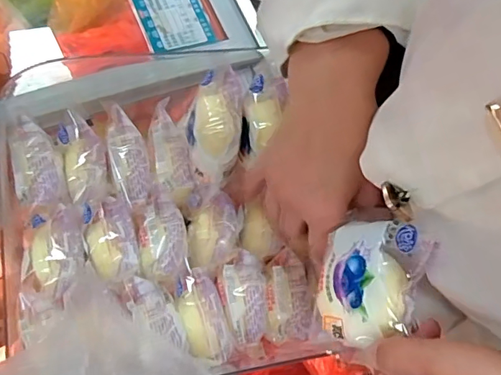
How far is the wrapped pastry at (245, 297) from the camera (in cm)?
39.3
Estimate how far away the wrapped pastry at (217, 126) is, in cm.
38.3
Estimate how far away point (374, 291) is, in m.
0.283
